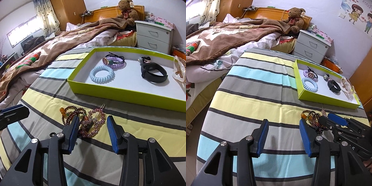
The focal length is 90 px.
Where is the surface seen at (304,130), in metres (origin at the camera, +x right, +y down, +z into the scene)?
(0.029, 0.042, 0.092)

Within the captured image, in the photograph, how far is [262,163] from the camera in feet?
0.34

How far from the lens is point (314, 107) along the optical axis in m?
0.21

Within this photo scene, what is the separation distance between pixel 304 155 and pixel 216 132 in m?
0.16

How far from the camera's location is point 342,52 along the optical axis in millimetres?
1043

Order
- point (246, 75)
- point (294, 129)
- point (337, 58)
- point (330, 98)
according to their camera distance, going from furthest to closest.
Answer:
point (337, 58), point (246, 75), point (330, 98), point (294, 129)

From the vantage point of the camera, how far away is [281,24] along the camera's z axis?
0.89 meters

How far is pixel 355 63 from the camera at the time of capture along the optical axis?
99.6 cm

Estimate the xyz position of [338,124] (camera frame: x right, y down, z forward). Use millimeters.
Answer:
(111, 58, 130)

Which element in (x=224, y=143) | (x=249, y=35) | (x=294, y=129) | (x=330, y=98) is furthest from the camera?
(x=249, y=35)

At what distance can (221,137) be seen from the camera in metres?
0.11

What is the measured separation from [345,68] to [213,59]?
66.52 inches

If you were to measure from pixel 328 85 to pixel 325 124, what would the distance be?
0.18m

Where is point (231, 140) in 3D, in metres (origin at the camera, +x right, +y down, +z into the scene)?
(-0.082, 0.078, 0.116)

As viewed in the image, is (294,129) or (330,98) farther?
(330,98)

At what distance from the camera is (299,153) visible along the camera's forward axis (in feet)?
0.42

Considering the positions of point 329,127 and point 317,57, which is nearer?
point 329,127

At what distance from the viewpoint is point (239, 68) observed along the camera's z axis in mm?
233

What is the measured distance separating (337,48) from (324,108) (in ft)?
4.56

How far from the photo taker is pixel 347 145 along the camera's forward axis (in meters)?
0.05

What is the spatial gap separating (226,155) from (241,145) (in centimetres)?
1.9

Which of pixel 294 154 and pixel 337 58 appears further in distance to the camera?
pixel 337 58

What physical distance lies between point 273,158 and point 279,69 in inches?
9.34
